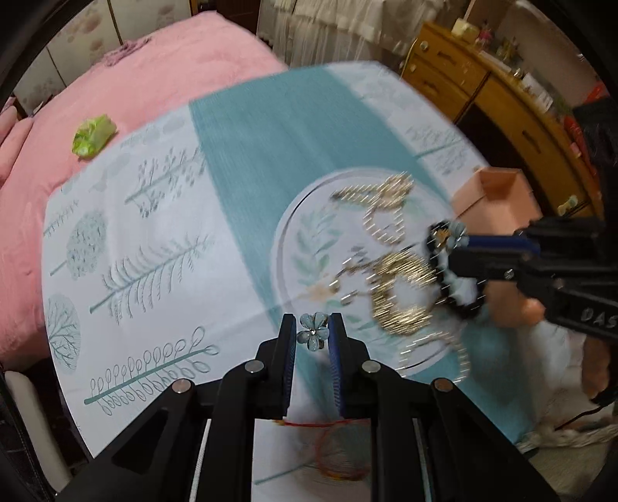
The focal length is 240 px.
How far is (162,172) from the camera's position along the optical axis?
0.721ft

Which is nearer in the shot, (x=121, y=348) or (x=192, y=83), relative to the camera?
(x=121, y=348)

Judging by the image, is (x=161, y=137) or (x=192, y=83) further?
(x=192, y=83)

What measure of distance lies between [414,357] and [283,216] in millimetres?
173

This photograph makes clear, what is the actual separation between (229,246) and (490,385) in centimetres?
30.4

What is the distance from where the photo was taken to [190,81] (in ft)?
1.494

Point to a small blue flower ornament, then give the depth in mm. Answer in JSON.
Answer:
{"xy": [314, 337], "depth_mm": 135}

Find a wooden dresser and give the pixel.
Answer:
[483,89]

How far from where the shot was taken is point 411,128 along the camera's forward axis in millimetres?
268

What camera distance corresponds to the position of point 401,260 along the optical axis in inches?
8.02

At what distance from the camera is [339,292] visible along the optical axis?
0.637ft

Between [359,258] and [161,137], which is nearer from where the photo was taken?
[359,258]

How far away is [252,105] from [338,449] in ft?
1.283

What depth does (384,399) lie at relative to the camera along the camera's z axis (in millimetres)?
62

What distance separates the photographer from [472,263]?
108mm

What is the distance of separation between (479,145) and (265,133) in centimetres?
82.1

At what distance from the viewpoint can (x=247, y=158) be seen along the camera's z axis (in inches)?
9.04

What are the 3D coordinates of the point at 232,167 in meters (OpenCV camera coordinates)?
(-0.078, -0.099, 0.225)

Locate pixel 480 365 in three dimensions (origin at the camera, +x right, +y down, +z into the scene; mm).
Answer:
(178, 107, 180)
